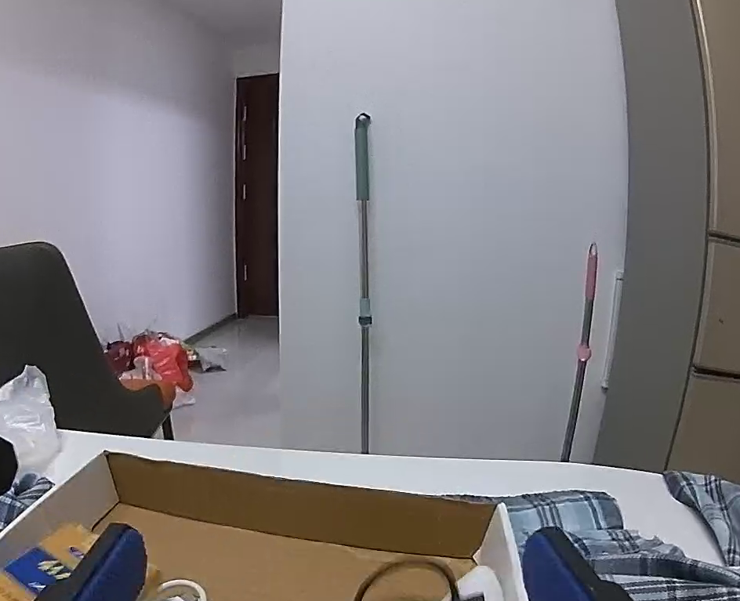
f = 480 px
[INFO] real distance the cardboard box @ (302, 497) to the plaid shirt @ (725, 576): 9 inches
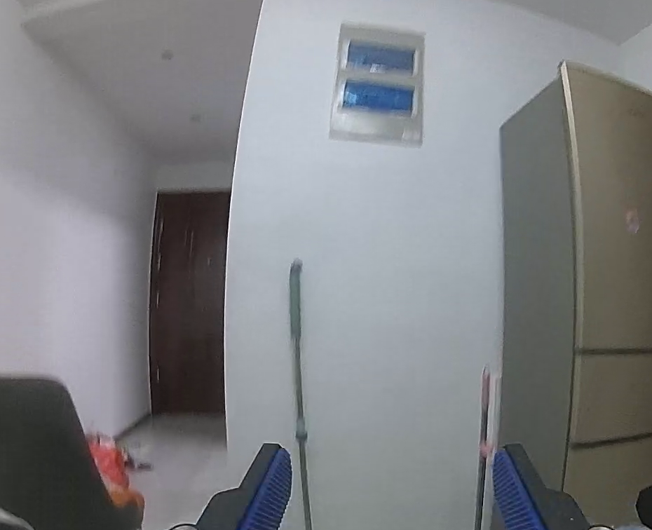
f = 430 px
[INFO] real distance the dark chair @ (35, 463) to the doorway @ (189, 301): 130 inches
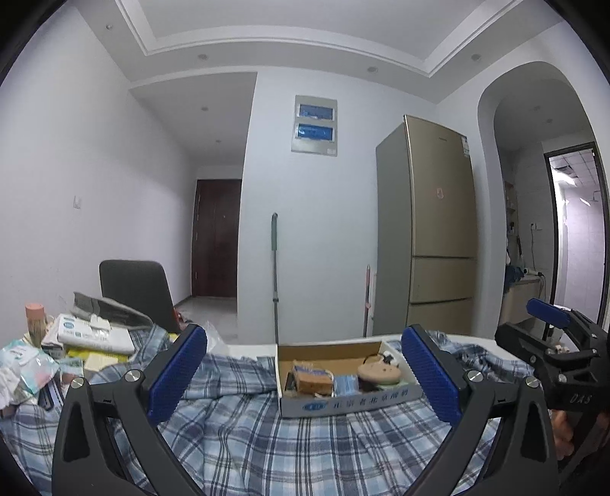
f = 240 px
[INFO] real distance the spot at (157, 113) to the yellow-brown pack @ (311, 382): 115 inches
